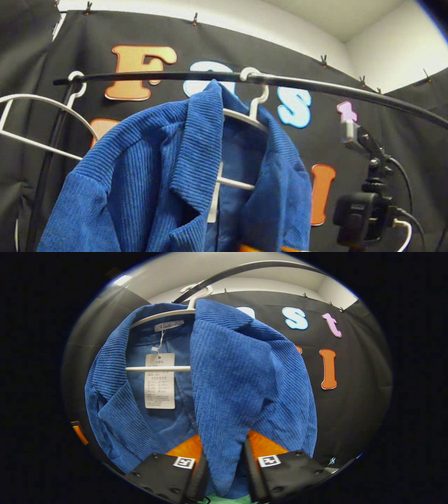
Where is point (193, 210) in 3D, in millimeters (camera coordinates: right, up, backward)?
(-24, -86, -195)

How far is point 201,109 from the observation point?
0.235m

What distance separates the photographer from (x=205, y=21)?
112.1 cm

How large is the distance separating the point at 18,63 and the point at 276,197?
91.1 cm

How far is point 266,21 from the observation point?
2.033 metres

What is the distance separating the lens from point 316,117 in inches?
43.30

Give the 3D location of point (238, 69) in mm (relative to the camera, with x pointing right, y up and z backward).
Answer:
(79, 289, -1029)

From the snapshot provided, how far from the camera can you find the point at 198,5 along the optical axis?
1.832m

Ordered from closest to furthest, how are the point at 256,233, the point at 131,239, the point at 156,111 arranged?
the point at 131,239, the point at 156,111, the point at 256,233

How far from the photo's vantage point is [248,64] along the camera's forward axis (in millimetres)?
1068

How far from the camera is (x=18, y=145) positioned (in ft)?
1.953

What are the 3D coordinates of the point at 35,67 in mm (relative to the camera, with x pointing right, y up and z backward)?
(-733, 321, -684)

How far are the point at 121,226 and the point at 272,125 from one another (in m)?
0.233

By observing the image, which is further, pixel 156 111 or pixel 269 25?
pixel 269 25

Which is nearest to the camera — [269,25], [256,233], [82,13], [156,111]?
[156,111]

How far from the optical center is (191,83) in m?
0.917

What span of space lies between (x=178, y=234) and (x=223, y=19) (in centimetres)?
206.7

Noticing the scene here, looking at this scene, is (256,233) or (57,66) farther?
(57,66)

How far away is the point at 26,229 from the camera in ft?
1.715

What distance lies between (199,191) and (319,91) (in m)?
0.254

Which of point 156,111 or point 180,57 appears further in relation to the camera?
point 180,57

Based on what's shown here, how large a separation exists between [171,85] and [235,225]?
715mm

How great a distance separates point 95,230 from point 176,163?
0.333 ft
